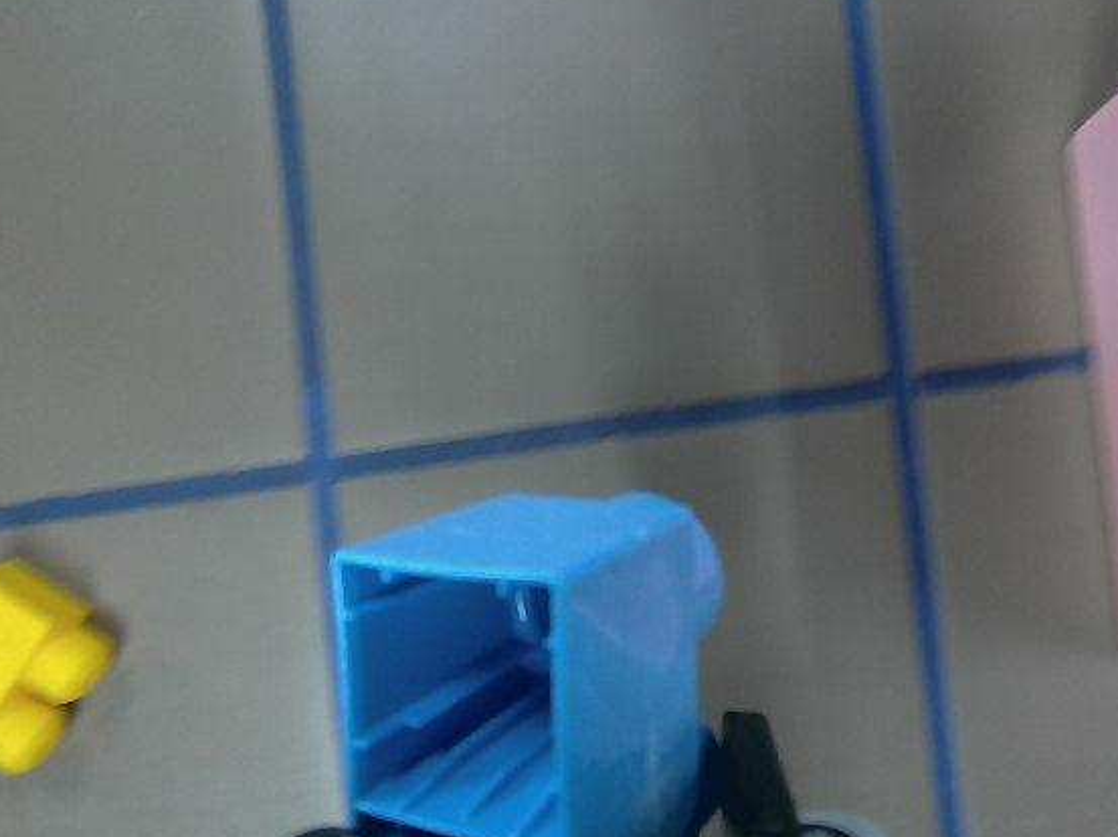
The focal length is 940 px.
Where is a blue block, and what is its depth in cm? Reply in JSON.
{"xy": [518, 631], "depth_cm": 16.0}
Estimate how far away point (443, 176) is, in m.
0.389
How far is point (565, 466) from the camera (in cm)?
38.8
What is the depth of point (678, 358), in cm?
39.1
